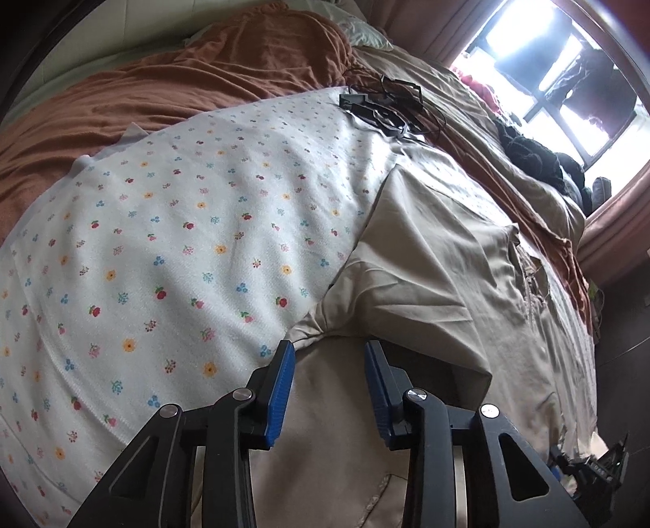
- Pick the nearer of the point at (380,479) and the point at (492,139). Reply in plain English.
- Between the point at (380,479) and the point at (492,139), the lens is nearest to the point at (380,479).
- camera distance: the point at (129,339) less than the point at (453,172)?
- yes
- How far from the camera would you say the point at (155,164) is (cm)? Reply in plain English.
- Measured from the camera, the point at (155,164) is 16.1 cm away.
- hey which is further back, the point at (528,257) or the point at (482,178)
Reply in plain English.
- Of the point at (528,257) and the point at (482,178), the more remote from the camera is the point at (482,178).
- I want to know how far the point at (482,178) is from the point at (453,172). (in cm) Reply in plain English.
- The segment joining the point at (482,178) and the point at (453,172) has a length of 15.5 cm.
